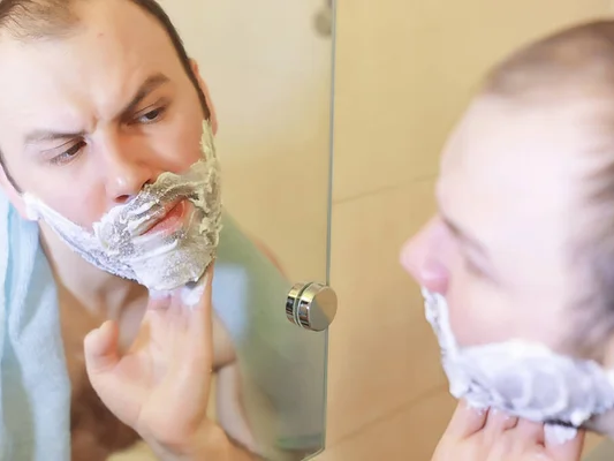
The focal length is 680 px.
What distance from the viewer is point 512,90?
1.43ft

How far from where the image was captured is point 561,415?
45 cm

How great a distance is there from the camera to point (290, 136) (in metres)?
0.72

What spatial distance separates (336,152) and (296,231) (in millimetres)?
100

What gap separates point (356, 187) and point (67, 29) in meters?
0.36

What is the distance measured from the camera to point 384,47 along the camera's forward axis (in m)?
0.71

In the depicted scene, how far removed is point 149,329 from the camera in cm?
65

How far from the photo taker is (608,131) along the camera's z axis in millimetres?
391

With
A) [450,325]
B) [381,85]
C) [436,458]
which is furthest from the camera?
[381,85]

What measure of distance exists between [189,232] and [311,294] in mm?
166

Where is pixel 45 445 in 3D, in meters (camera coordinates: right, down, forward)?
(-0.23, 0.19, 0.61)

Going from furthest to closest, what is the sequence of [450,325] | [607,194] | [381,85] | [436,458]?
[381,85], [436,458], [450,325], [607,194]

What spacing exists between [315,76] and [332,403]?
0.39 metres

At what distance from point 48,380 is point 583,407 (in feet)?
1.43

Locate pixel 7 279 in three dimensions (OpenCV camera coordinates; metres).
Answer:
(-0.25, 0.04, 0.57)

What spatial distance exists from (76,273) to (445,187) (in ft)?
1.08

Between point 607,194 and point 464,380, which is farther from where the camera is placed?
point 464,380

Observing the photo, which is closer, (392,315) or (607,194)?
(607,194)

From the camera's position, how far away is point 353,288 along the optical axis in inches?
30.2

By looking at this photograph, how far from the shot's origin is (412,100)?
0.63 meters

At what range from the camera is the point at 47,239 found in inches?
22.8

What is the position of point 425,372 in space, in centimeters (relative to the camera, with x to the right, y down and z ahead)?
(11, 13, 62)

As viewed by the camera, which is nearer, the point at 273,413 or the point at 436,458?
the point at 436,458
